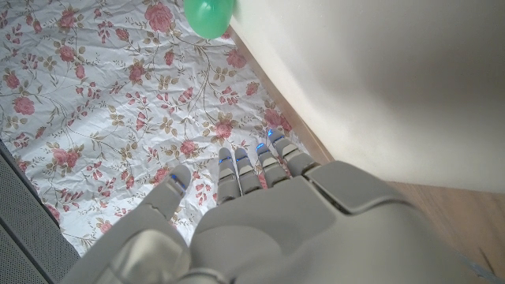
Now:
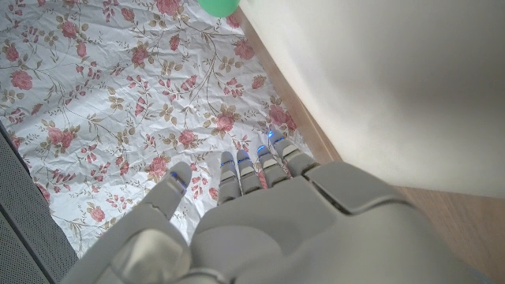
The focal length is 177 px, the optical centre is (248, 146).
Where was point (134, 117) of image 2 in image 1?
[136, 132]
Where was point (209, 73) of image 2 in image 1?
[204, 84]
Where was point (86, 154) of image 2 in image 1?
[92, 171]
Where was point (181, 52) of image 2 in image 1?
[176, 66]
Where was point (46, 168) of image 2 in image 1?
[53, 188]
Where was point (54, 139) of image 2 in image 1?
[59, 159]
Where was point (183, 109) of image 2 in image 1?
[182, 120]
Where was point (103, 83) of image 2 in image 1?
[104, 102]
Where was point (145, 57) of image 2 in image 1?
[142, 74]
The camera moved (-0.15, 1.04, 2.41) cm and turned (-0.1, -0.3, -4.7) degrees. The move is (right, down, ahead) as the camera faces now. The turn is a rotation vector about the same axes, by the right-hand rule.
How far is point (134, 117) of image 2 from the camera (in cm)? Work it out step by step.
Same point in image 1: (136, 132)
Lens distortion: small
Without the rotation = (136, 132) rotated by (0.1, 0.3, 4.7) degrees = (139, 123)
Disparity in y = 123 - 117 = 6 px, too small to triangulate
Estimated depth: about 54.8 cm
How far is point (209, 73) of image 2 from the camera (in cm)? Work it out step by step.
Same point in image 1: (204, 84)
Lens distortion: small, but non-square pixels can throw off triangulation
Estimated depth: about 52.0 cm
